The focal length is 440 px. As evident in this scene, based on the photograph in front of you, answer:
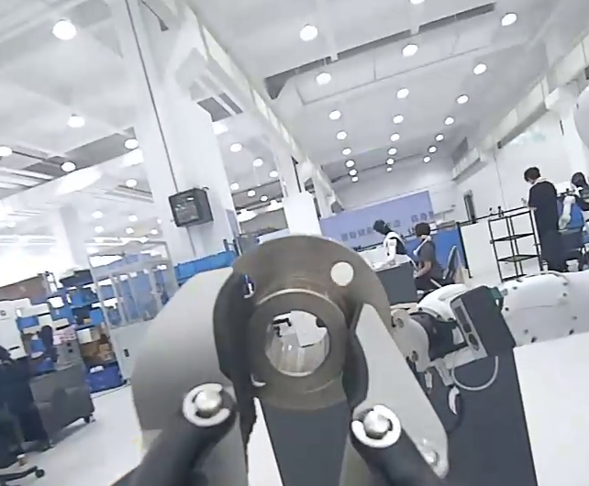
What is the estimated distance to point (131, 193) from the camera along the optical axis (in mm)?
6943

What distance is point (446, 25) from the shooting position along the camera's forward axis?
6283mm

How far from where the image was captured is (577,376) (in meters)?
2.735

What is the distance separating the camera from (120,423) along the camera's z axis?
4.217 meters

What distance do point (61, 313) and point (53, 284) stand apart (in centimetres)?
47.0

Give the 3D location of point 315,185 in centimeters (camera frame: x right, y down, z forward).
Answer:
(31.3, -84.9, 687.1)

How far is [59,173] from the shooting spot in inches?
263.46

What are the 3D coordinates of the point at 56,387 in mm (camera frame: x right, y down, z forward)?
(-2381, 1416, 4142)

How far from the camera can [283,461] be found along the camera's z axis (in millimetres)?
1286

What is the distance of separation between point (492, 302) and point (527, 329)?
0.508ft

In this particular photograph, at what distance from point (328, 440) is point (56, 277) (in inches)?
247.89

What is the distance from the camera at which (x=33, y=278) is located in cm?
626.9

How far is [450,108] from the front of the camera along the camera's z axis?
7.269 metres

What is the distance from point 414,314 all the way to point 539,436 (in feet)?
7.102

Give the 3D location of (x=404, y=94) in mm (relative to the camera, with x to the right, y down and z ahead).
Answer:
(1694, -2266, 7215)

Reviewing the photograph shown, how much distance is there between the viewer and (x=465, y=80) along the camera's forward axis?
723.4cm

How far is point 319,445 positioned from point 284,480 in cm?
17.5
